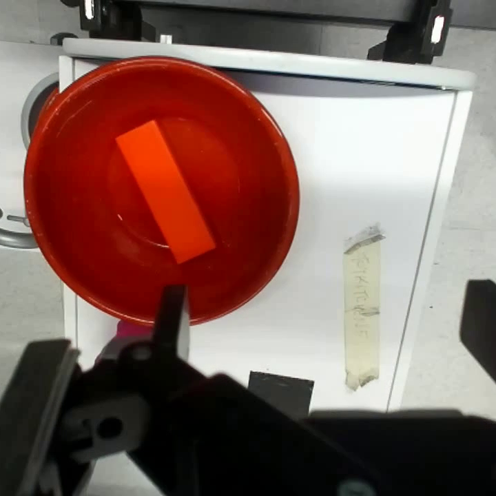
approx. length of the orange block ... 8.9 centimeters
width of the orange block in scene ... 2.8 centimeters
